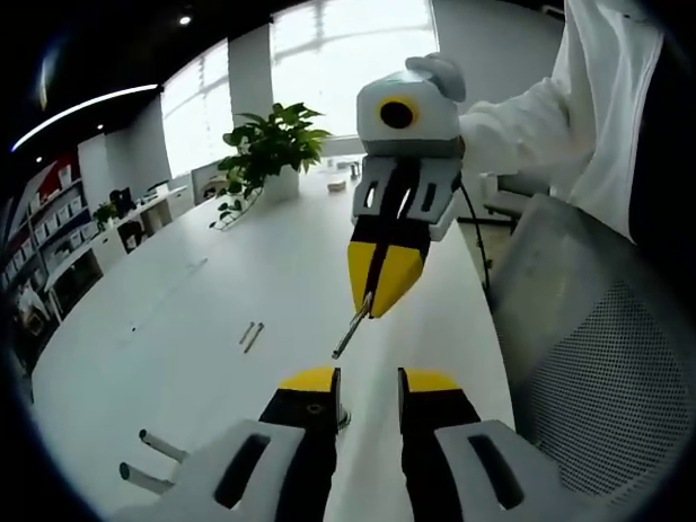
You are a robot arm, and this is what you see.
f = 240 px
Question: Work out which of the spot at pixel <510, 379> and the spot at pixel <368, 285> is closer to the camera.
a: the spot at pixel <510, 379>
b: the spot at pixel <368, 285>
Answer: b

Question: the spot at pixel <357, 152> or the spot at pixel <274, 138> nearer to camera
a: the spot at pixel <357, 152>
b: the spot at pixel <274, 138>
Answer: b

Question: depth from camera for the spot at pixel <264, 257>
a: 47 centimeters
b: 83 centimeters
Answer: a

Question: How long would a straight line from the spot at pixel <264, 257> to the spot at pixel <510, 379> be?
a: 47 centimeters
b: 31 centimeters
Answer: a

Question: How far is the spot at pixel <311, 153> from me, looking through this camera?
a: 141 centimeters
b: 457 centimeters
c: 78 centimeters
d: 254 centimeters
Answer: c

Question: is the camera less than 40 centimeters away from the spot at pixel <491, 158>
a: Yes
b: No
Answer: a

